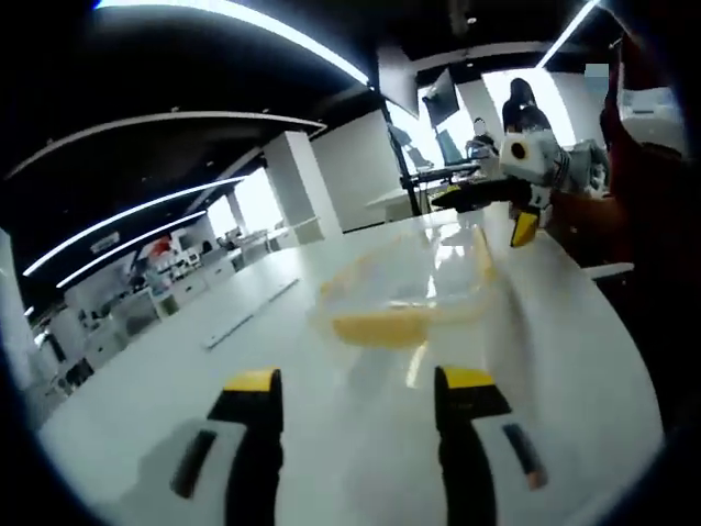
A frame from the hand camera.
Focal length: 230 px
Distance from camera to the point at (392, 185): does it exceed 6.9 m? Answer: Nope
How far is the point at (391, 188) from where the picture was taken? Reply in plain English. Answer: The point at (391, 188) lies at roughly 4.80 m from the camera.
What's the camera's distance to the point at (258, 204)? Reply in plain English. Answer: The point at (258, 204) appears at a camera distance of 5.47 m.
Tell me the distance from the viewpoint to the point at (170, 190). Reply in plain English. Answer: The picture puts the point at (170, 190) at a depth of 3.87 m.
Tell me how far into the scene the point at (196, 189) sits, measured from the camera. Reply in plain English. Answer: The range from the camera to the point at (196, 189) is 4.50 m.
Taking depth into account, what's the distance between the point at (196, 189) and the point at (258, 204)? Reply in plain English. Answer: A string stretched from the point at (196, 189) to the point at (258, 204) would measure 1.74 m.
